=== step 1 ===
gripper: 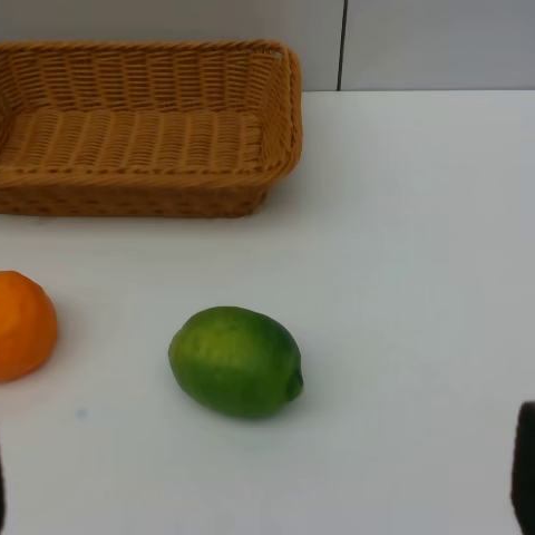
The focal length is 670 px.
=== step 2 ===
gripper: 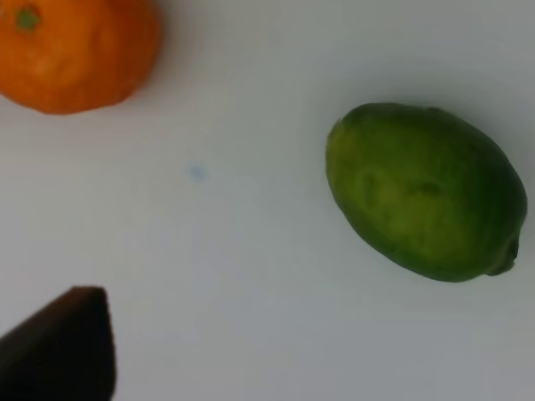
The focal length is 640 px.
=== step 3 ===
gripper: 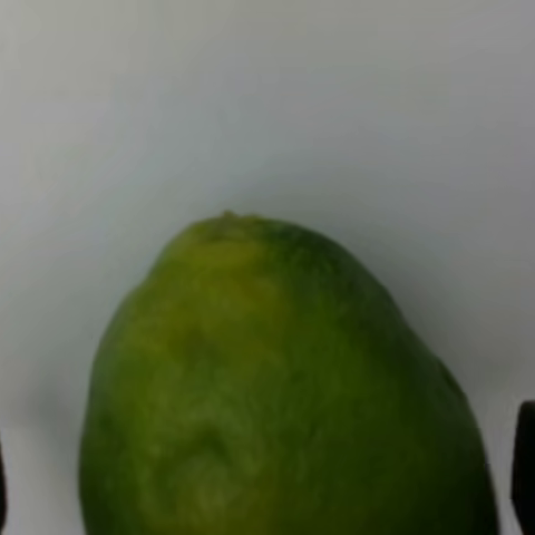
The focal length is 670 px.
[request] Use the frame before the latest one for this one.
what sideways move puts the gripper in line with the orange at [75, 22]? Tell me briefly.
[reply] 10.0 cm to the left, roughly.
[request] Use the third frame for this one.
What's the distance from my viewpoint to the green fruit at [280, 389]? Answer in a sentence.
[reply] The green fruit at [280, 389] sits about 8.4 cm away.
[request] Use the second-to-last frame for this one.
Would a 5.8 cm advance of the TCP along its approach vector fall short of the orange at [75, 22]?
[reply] Yes.
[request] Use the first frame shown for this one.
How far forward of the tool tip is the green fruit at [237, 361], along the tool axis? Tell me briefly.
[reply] Close to 23.8 cm.
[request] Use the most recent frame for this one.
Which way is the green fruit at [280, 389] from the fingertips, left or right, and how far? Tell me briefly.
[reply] Roughly 0.1 cm to the right.
